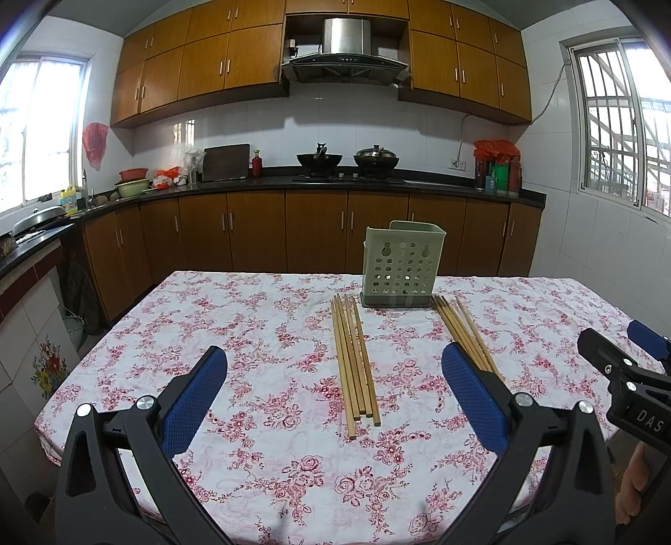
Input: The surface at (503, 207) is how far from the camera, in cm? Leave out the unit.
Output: 152.9
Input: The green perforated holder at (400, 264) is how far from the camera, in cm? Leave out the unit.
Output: 42.6
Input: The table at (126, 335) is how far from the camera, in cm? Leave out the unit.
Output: 32.1
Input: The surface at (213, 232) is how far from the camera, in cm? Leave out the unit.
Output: 157.7
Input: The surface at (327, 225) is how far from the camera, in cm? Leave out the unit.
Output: 158.6
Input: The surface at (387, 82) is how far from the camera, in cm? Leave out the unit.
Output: 163.4
